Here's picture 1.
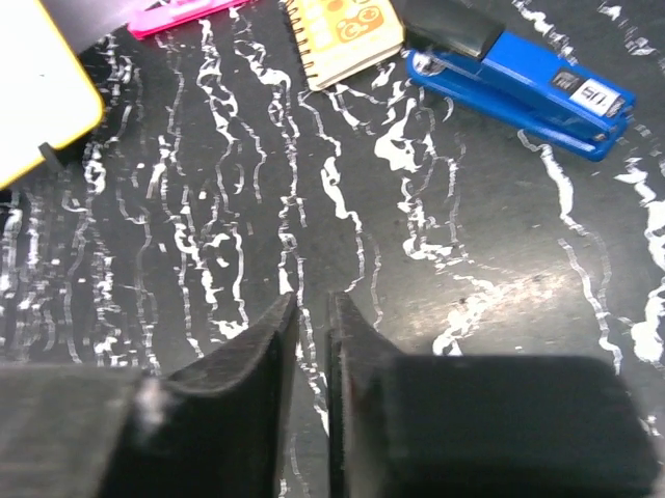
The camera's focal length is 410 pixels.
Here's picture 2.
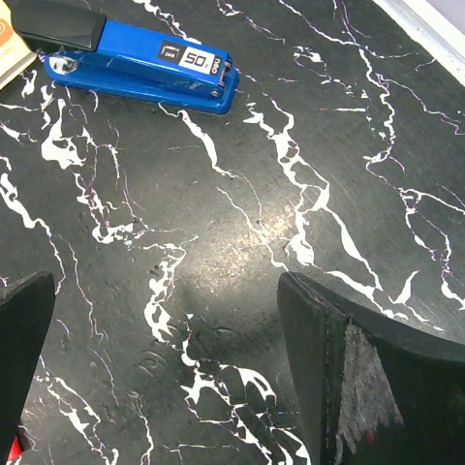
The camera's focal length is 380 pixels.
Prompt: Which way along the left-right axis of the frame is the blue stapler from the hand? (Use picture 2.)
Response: left

